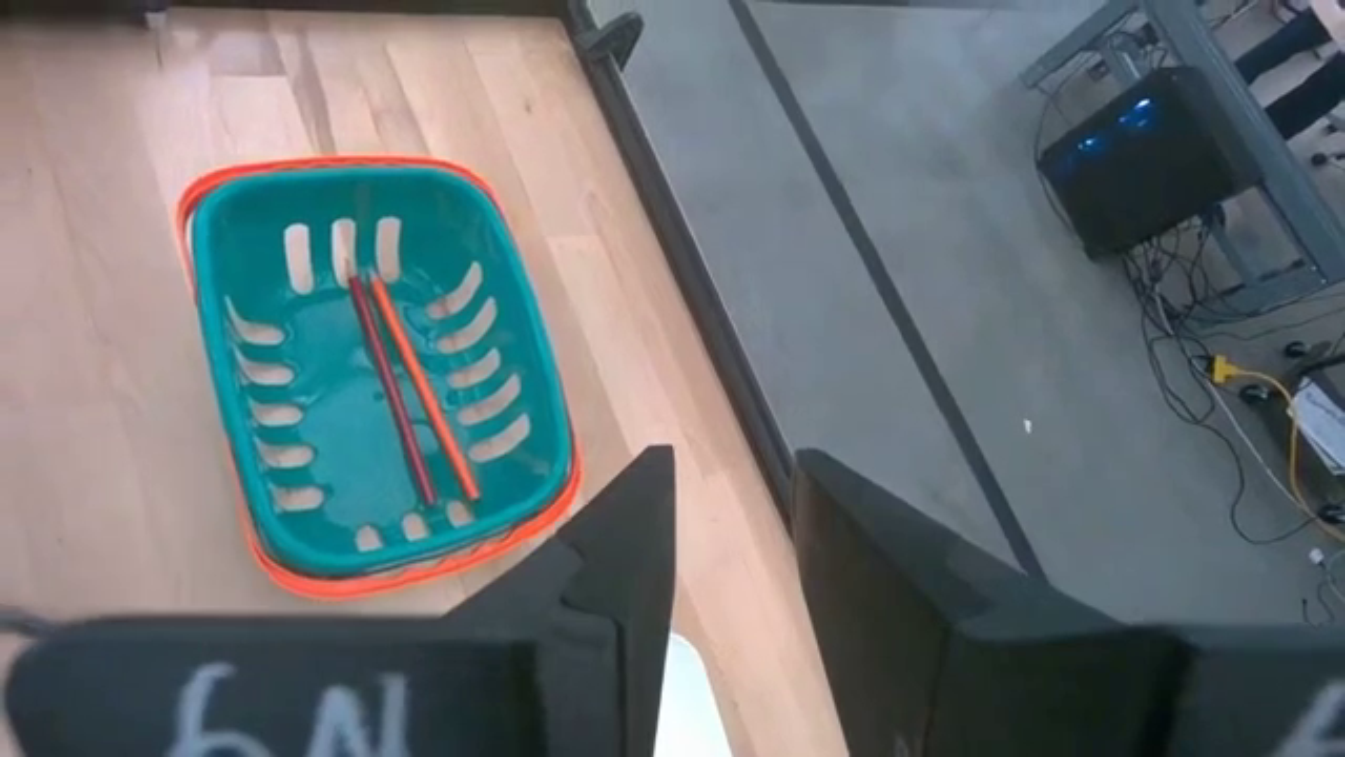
Set the gripper width for the teal basket: how wide is it?
A. 0.16 meters B. 0.29 meters
A.
What depth does the camera see the orange pencil near x=375, y=282 at?
A. 0.73 meters B. 1.15 meters C. 0.46 meters D. 1.82 meters
C.
Measure the orange pencil near x=375, y=282 to the teal basket near x=404, y=221, straight line.
A. 0.05 meters B. 0.03 meters
A.
